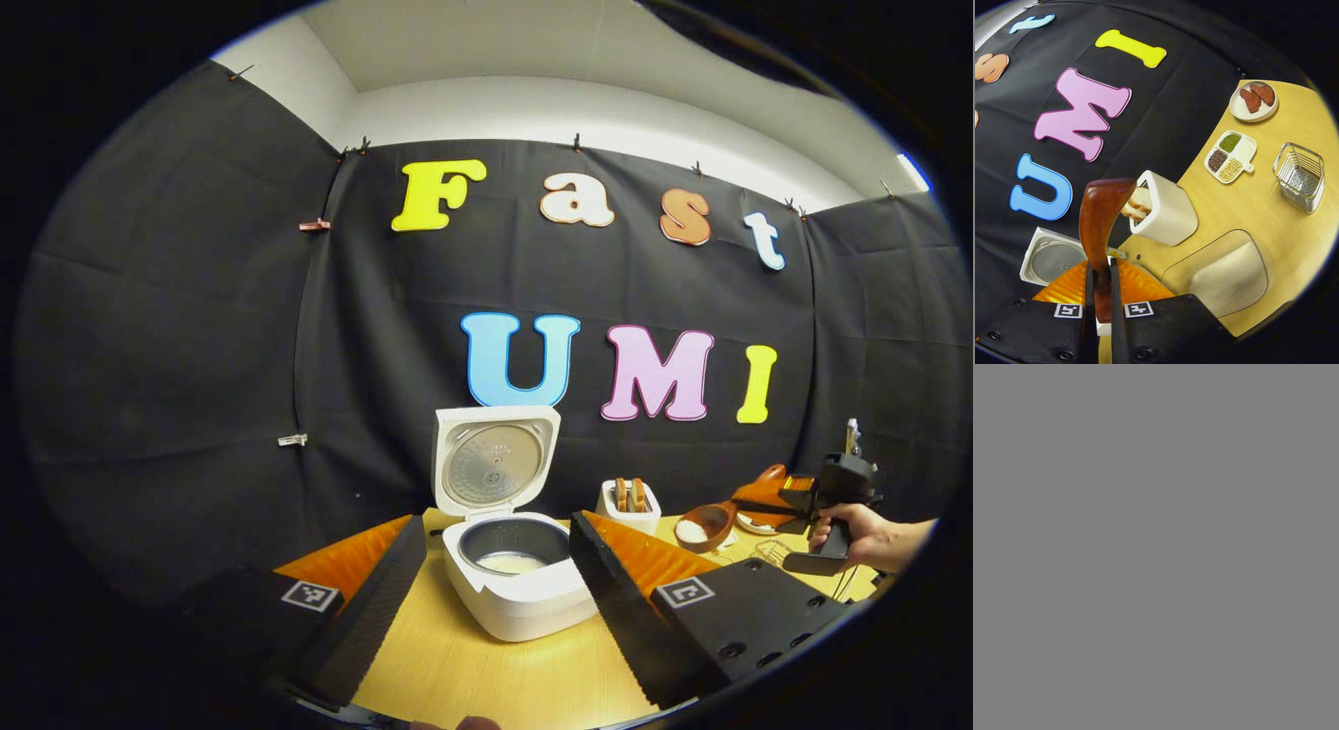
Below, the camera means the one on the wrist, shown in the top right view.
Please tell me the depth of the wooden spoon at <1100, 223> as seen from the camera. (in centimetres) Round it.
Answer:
9 cm or so.
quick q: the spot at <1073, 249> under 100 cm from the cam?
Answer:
yes
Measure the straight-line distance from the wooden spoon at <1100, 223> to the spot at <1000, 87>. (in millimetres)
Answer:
~855 mm
